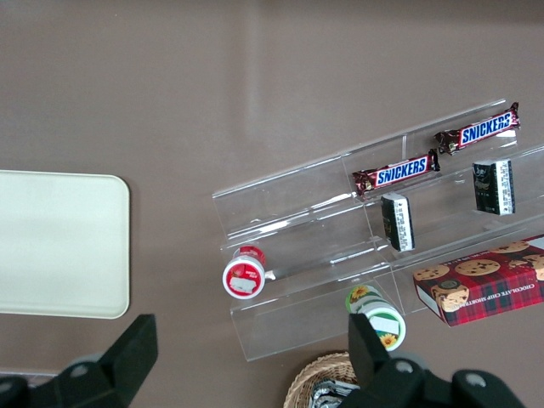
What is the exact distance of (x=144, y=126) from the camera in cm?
57.7

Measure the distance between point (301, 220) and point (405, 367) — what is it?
1.571 feet

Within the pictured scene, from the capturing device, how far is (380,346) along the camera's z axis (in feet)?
0.374

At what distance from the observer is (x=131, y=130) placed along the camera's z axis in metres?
0.579

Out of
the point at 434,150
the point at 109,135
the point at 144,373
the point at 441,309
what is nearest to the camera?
the point at 144,373

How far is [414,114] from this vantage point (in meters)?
0.565

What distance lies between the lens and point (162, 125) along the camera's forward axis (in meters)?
0.576

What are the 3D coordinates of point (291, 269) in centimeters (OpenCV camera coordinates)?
(2.4, 11.8, 59.0)

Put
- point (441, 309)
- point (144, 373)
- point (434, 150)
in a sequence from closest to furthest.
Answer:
1. point (144, 373)
2. point (441, 309)
3. point (434, 150)

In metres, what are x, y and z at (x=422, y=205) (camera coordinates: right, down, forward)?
(0.249, 0.006, 0.578)

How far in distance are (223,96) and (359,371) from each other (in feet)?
1.707

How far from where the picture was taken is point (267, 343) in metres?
0.500

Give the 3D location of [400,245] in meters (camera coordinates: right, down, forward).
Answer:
(0.164, 0.058, 0.450)

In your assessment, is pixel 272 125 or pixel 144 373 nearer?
pixel 144 373

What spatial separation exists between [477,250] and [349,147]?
0.830 feet

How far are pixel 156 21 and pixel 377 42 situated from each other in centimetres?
36.5

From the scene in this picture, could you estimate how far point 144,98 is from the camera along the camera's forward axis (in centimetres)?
57.2

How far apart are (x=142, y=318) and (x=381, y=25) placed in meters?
0.583

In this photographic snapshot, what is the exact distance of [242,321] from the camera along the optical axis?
1.684 feet

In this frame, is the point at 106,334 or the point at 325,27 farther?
the point at 106,334

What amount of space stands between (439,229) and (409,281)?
15.2 centimetres

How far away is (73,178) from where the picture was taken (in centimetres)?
59.0

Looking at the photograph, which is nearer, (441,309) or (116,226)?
(441,309)
